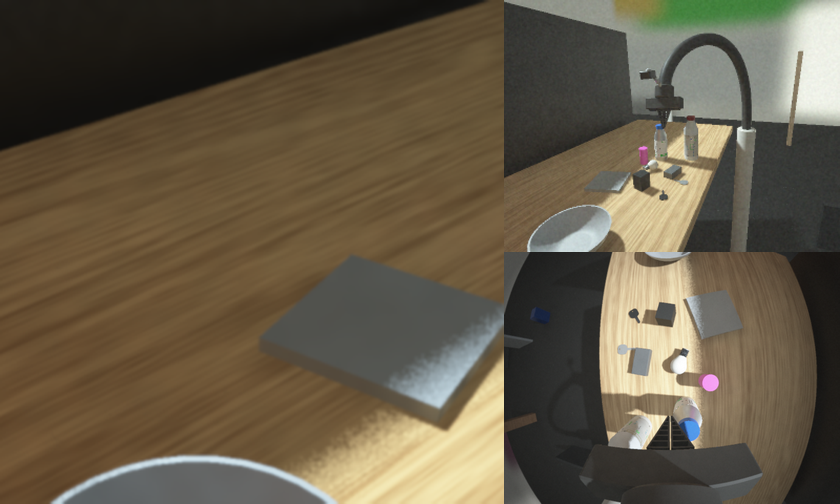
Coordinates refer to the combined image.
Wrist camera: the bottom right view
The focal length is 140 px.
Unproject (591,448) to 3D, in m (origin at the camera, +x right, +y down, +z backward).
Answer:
(-0.928, 0.807, -1.280)

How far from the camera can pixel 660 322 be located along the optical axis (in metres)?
0.277

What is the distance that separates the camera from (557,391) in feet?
4.212

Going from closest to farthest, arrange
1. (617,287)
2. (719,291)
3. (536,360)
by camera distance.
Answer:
(719,291) → (617,287) → (536,360)

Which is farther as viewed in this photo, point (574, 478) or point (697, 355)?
point (574, 478)

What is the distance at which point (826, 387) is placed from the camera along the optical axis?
0.818 feet

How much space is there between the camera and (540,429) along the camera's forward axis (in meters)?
1.351

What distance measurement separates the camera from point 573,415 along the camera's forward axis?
127.8 centimetres

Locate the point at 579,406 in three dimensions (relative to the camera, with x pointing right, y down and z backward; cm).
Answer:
(-100.8, 31.1, -126.5)

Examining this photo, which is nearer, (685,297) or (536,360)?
(685,297)

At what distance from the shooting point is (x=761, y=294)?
27.5cm

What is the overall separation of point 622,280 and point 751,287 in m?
0.347

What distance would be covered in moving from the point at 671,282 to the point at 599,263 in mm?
1783

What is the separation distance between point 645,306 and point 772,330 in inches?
12.79

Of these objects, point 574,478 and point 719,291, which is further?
point 574,478

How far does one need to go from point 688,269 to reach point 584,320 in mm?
1418

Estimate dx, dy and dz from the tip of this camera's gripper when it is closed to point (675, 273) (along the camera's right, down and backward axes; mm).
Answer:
(11, -318, -113)

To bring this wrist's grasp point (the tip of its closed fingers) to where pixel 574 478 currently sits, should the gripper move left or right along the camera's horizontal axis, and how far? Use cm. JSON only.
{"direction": "left", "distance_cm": 146.9}

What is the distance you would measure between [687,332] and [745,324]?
5.63 inches

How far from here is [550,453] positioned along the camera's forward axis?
1.361m

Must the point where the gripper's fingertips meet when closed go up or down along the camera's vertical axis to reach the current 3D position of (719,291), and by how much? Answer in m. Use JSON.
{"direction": "up", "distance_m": 0.258}

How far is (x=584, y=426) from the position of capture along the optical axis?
50.08 inches

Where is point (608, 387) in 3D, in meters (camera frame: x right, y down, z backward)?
(-0.152, 0.023, -0.311)

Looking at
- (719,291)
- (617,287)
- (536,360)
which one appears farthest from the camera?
(536,360)

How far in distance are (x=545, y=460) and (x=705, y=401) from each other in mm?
2866

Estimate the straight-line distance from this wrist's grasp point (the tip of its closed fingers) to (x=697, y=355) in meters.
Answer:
0.166

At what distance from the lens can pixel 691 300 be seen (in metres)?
0.281
